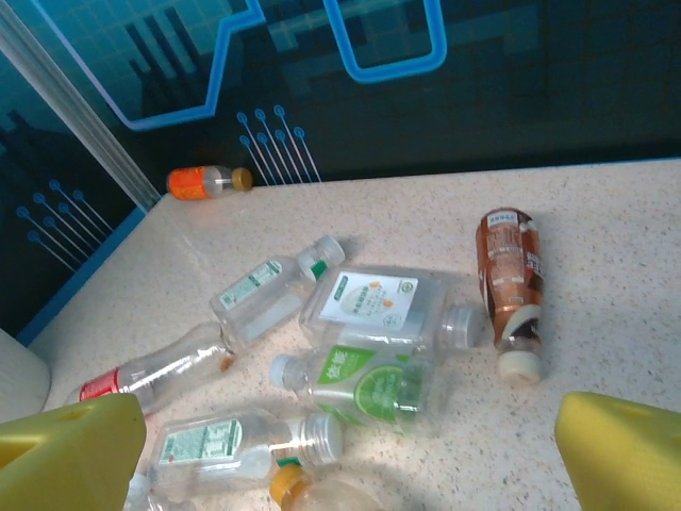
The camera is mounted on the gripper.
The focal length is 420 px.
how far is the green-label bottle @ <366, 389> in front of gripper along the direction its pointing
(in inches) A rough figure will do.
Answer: 7 in
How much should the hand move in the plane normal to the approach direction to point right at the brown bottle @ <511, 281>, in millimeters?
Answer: Right 145 mm and down 106 mm
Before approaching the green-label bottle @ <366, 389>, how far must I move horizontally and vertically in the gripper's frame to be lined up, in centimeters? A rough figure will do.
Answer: Right 2 cm and down 17 cm
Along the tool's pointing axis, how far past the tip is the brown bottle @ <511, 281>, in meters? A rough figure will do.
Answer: 0.25 m
